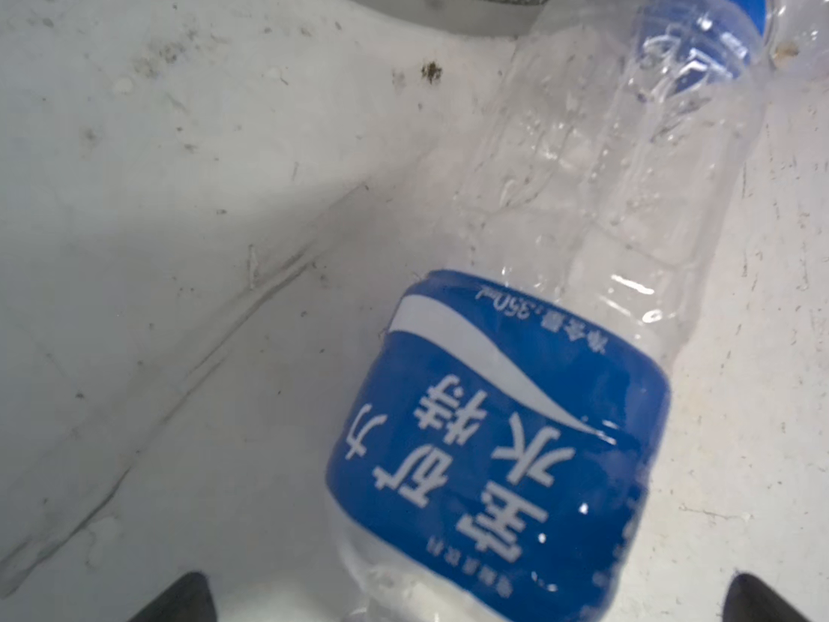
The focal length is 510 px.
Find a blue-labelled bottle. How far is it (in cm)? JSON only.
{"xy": [494, 452], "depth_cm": 8.3}
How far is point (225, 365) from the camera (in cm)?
12.5
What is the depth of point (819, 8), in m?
0.140
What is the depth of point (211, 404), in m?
0.123
